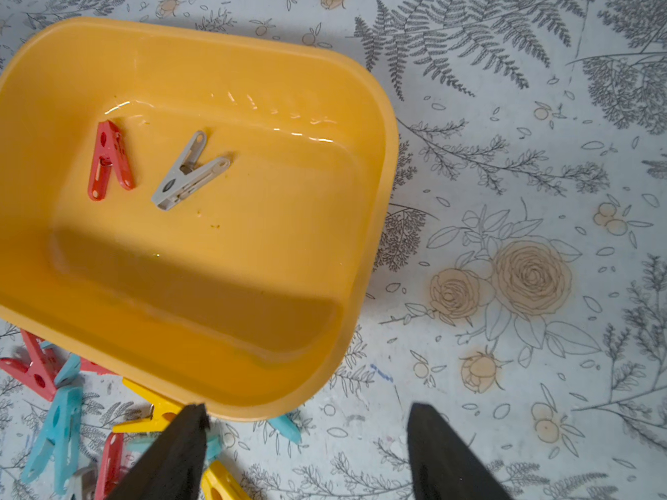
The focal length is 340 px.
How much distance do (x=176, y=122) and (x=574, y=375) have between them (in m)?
0.287

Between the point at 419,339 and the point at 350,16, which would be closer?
the point at 419,339

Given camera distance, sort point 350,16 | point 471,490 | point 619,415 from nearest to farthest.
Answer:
1. point 471,490
2. point 619,415
3. point 350,16

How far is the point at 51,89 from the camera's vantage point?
0.208 metres

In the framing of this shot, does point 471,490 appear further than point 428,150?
No

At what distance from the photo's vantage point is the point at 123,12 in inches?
10.60

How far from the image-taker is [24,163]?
8.21 inches

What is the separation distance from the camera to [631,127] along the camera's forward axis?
0.673ft

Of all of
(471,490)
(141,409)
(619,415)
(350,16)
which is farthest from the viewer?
(350,16)

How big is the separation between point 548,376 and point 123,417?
0.250m

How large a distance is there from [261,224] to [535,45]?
0.672 ft

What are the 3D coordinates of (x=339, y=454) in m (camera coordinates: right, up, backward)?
(0.002, -0.105, -0.195)

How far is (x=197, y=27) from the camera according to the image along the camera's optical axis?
256mm

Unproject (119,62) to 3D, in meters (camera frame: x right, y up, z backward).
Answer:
(-0.146, 0.119, -0.213)

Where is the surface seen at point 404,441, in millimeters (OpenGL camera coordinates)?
(37, -96, -193)

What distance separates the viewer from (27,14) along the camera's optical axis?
0.929 feet

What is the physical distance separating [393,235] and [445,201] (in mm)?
37

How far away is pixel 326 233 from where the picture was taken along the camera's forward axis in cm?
21.4

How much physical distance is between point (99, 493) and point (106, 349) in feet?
0.333

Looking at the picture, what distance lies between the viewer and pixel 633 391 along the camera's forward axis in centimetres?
18.5

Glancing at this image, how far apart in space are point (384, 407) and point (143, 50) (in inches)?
9.73

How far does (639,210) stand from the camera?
7.78 inches

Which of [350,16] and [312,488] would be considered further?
[350,16]
